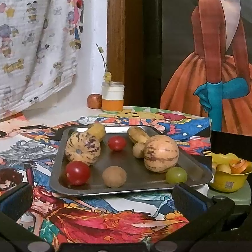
[INFO] range to the spot at pixel x=145, y=141: 38 cm
[INFO] depth to the spot at pixel x=73, y=40: 70 cm
[INFO] the spot at pixel x=69, y=53 camera range: 69 cm
[INFO] distance between the spot at pixel x=69, y=53 and the spot at pixel x=182, y=61: 51 cm
[INFO] true distance the spot at pixel x=145, y=141 to the spot at pixel x=182, y=20: 76 cm
